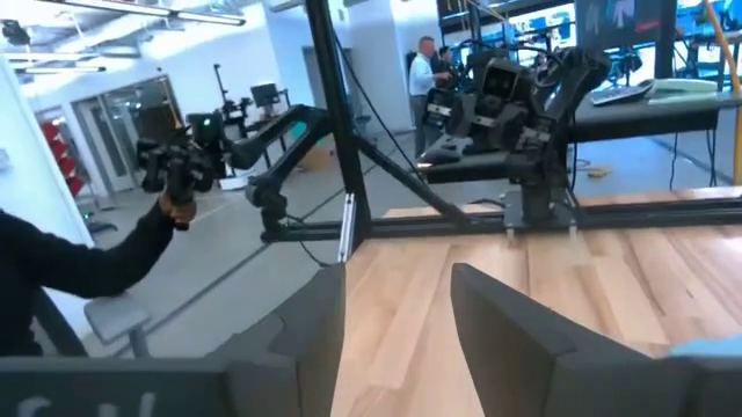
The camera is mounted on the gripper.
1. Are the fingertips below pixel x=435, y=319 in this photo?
no
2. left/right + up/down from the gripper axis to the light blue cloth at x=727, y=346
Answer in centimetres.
34.0 cm right, 19.7 cm down
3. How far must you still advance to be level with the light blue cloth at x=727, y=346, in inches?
~7.8 in
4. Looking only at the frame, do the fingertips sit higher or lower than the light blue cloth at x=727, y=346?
higher
